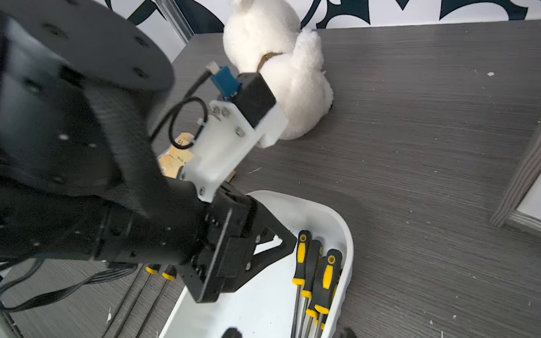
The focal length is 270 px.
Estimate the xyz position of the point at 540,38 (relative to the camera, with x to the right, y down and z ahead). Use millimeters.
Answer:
(364, -163, 346)

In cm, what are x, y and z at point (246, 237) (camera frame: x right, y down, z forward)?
(-1.6, 4.5, 18.9)

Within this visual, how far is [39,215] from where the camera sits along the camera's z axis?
0.13 m

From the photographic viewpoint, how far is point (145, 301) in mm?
400

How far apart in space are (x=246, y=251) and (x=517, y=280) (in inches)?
9.81

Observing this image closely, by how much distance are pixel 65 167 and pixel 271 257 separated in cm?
15.3

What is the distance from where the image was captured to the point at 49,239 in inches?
5.47

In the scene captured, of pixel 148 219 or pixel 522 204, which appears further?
pixel 522 204

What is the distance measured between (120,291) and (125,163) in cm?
40.1

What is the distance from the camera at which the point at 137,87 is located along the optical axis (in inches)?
4.21

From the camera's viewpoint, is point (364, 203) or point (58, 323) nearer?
point (364, 203)

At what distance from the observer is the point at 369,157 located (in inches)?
14.31

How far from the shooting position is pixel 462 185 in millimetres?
291

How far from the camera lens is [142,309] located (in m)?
0.39

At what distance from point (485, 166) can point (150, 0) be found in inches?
33.12

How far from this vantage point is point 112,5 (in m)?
0.70

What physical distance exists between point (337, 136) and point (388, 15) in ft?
0.82

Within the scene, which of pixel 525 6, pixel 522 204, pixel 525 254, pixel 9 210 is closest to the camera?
pixel 9 210

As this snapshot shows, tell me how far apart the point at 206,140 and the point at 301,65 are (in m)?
0.19

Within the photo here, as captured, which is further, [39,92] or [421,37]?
[421,37]

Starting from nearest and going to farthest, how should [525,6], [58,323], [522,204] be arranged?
[522,204]
[525,6]
[58,323]

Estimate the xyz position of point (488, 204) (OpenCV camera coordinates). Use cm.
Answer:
(23.2, 3.5, 26.9)

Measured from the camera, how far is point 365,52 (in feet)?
1.59
